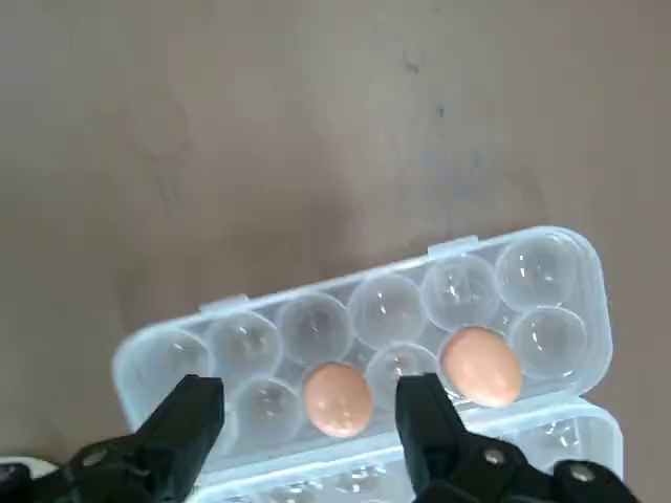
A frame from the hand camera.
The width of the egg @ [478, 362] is 4.0 cm.
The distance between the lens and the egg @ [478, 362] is 24.4 cm.
